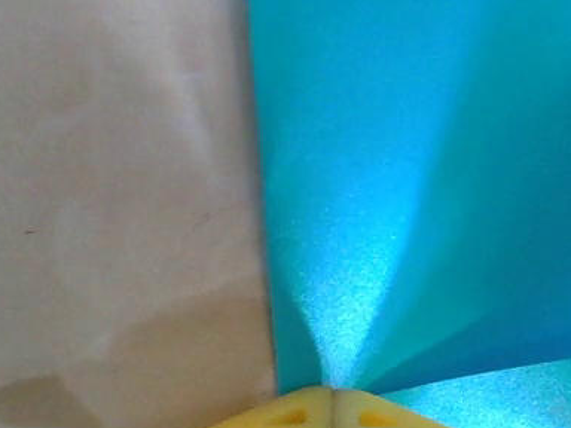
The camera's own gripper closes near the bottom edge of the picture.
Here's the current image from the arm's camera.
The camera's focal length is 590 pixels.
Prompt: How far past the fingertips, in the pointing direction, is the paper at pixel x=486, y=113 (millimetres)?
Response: 21 millimetres from the fingertips.

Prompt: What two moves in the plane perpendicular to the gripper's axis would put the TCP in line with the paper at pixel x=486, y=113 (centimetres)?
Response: Shift 2.4 centimetres right and 4.4 centimetres up.

